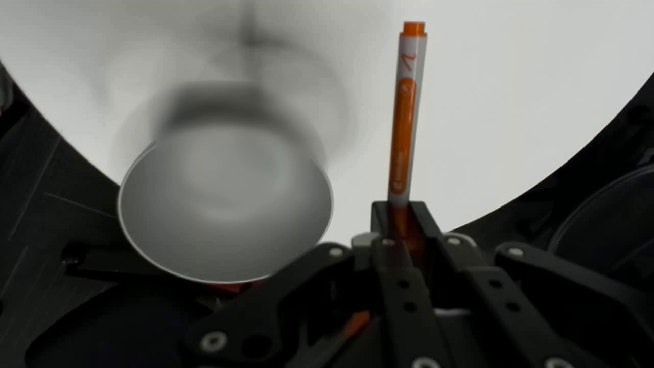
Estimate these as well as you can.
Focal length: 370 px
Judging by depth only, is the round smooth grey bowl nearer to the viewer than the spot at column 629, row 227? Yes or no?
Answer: yes
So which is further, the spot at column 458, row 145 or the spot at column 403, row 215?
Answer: the spot at column 458, row 145
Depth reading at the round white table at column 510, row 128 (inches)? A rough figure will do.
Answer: 16 in
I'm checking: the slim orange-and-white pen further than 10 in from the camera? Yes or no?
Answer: no
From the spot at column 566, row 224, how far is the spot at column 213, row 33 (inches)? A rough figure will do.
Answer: 49 in
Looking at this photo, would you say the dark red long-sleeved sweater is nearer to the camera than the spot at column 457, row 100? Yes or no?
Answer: not in view
